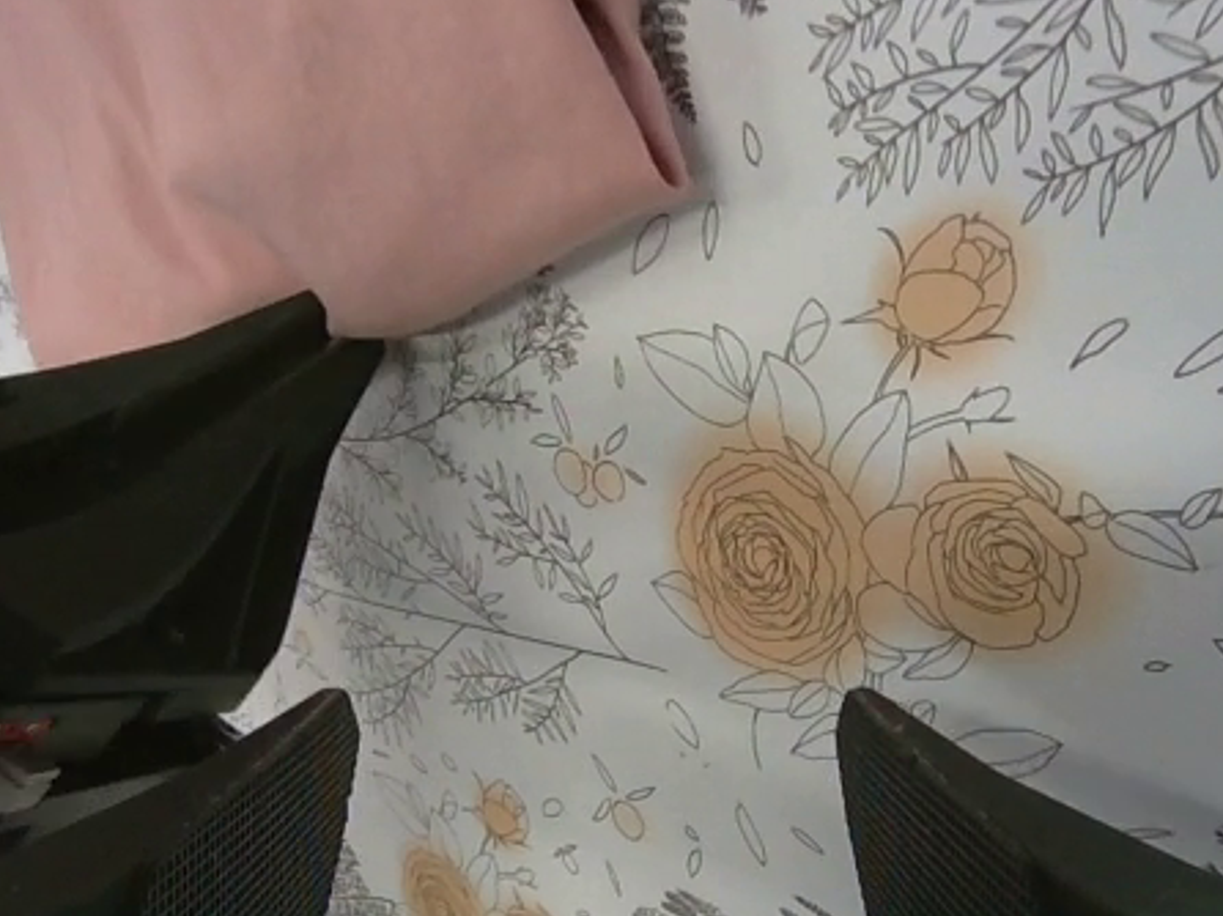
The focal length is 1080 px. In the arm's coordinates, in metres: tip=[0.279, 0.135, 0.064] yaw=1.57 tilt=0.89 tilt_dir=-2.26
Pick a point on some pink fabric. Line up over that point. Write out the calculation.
Pink fabric: at (374, 105)
Going straight down, the gripper lands at: (802, 610)
Gap right in the image ≈ -0.071 m
Gap up in the image ≈ 0.081 m
Image right, in the arm's axes = (cos(yaw), sin(yaw)) = (cos(1.57), sin(1.57)) = (0.001, 1.000)
Image up, in the arm's axes = (-sin(yaw), cos(yaw)) = (-1.000, 0.001)
Move = gap right × image right + gap up × image up = -0.071 × (0.001, 1.000) + 0.081 × (-1.000, 0.001) = (-0.081, -0.071) m
Goal = tip + move = (0.279, 0.135) + (-0.081, -0.071) = (0.198, 0.064) m
Distance to move = √((-0.081)² + (-0.071)²) = 0.108 m
Already lined up (within 0.02 m)? 0.108 ≥ 0.02, so no
